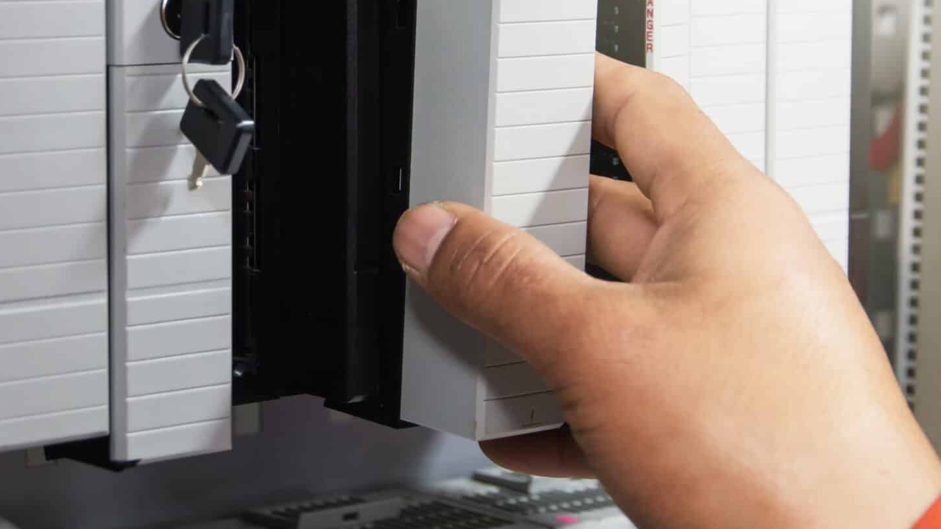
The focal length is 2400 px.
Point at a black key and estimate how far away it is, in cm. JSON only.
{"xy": [216, 130], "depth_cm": 48.1}
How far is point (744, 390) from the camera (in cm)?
49.6
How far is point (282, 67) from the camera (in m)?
0.544
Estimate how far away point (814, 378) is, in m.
0.502
